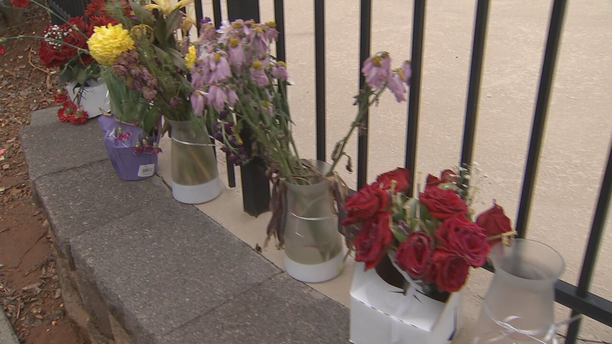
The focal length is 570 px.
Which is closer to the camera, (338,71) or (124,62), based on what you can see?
(124,62)

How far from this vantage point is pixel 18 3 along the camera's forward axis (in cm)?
228

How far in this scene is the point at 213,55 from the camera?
41.3 inches

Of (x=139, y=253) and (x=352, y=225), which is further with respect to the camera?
(x=139, y=253)

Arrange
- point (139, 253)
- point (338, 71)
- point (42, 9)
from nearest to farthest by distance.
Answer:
point (139, 253)
point (338, 71)
point (42, 9)

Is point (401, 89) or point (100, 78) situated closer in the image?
point (401, 89)

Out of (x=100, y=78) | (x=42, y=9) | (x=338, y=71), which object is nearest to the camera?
(x=100, y=78)

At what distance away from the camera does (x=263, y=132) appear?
4.03 ft

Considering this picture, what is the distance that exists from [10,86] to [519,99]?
128 inches

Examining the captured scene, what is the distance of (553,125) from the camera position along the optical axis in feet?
7.56

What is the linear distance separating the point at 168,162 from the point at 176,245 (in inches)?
22.5

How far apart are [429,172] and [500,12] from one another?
2.07 m

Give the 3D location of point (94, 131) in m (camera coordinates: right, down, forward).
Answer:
(-0.89, -0.17, 2.38)

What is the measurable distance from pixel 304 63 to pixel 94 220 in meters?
1.76

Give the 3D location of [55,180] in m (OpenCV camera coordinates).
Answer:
(-0.86, 0.03, 1.95)

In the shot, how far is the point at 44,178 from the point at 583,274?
171 cm

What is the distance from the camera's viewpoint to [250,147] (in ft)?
5.15

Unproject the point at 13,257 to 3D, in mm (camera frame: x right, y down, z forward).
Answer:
(-1238, 361, 2395)

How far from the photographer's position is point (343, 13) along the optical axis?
4059mm

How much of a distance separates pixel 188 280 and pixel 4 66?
135 inches

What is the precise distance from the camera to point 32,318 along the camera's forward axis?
2162 millimetres

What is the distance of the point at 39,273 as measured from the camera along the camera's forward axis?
2.32 m

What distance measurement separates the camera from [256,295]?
134 cm
